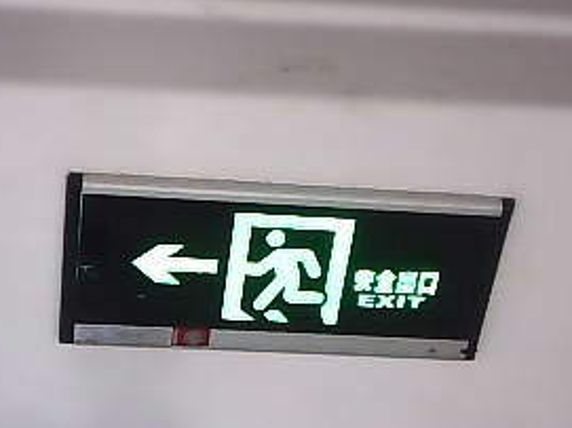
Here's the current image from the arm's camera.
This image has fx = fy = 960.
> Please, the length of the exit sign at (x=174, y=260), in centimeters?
around 37.0cm
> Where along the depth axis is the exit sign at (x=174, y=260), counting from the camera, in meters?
around 0.803m
